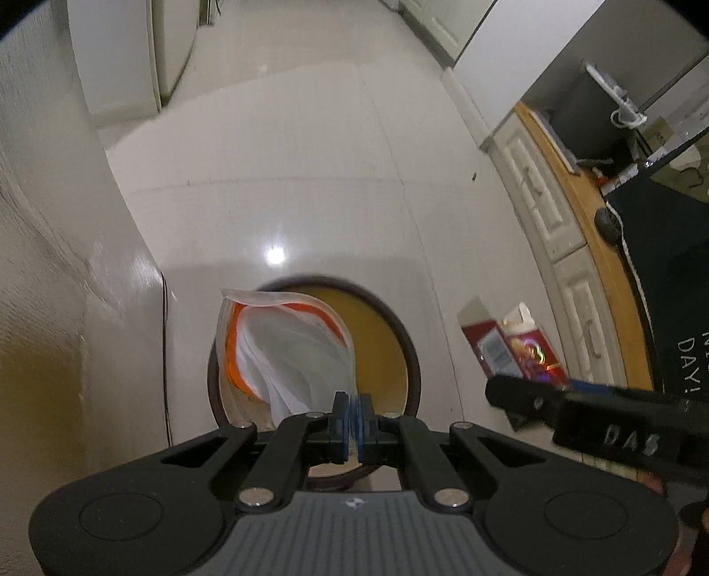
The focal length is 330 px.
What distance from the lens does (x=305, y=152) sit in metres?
0.767

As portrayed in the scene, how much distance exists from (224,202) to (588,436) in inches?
29.58

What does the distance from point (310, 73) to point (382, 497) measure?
4.021 ft

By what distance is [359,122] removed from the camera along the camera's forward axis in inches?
33.68

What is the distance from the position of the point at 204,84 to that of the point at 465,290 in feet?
3.285

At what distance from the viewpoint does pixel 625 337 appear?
605 millimetres

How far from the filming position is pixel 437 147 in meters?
0.919

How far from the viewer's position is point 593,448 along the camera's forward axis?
8.5 centimetres

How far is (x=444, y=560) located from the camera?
42 mm

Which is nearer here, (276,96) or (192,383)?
(192,383)

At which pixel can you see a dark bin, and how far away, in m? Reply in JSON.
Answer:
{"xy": [589, 114], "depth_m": 0.609}

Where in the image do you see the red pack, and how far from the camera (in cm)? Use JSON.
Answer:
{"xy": [517, 349], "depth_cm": 17.8}

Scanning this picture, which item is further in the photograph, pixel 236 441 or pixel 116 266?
pixel 116 266

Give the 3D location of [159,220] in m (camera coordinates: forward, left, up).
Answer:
(0.609, 0.426, 0.225)

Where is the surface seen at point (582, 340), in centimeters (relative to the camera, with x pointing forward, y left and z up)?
(74.0, -61.5, -4.5)

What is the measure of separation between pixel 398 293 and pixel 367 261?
97mm

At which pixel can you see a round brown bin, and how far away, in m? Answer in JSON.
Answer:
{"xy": [409, 349], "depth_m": 0.396}

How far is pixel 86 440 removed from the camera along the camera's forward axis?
187mm

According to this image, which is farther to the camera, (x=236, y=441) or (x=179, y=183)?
(x=179, y=183)

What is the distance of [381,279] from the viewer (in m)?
0.715
